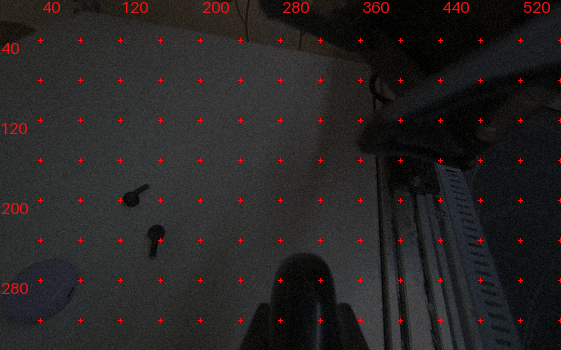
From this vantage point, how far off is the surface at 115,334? 232 mm
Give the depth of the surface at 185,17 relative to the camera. 679 mm
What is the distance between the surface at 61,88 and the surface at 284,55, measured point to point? 405 mm
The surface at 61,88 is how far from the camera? 454 mm
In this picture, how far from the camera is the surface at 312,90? 489 mm
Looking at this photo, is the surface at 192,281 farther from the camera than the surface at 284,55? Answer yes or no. no
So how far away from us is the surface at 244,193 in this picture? 328 mm
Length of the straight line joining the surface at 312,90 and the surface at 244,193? 262 mm
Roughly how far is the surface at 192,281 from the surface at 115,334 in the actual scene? 68 mm
